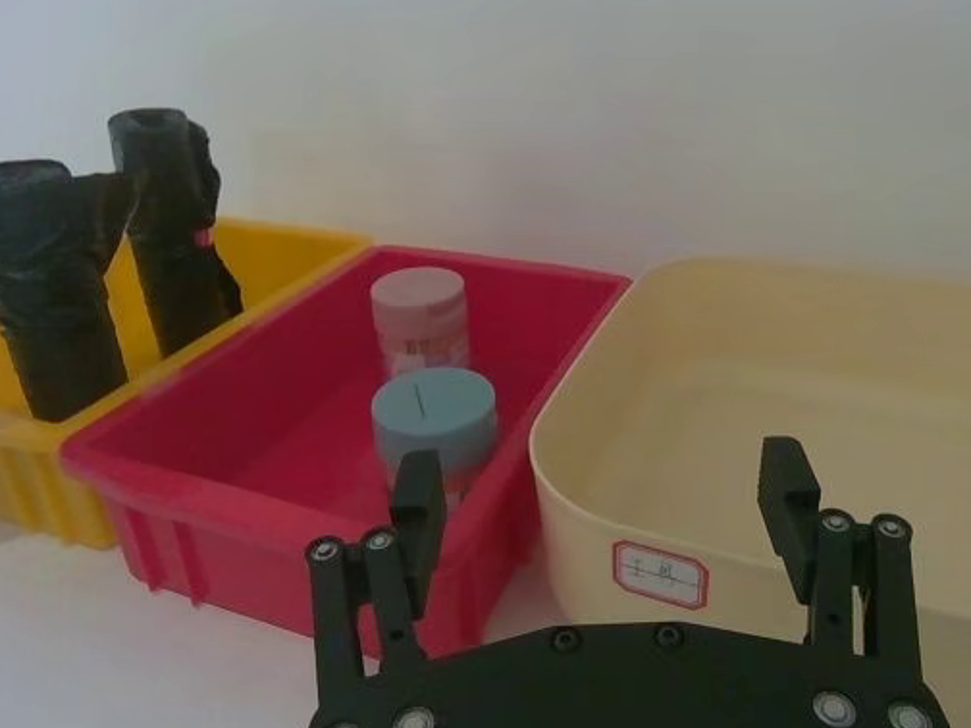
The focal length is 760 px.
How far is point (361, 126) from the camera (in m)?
0.55
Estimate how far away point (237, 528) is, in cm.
26.3
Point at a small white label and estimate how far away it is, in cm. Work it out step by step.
Pixel: (663, 569)
Edge pixels: (614, 562), (708, 589)
Apparent size = √((708 - 614)² + (589 - 562)²) = 98 px
Physical size ≈ 3.2 cm
Depth = focal length × physical size / apparent size = 760 × 3.2 / 98 = 24.8 cm
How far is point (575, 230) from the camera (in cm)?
53.1
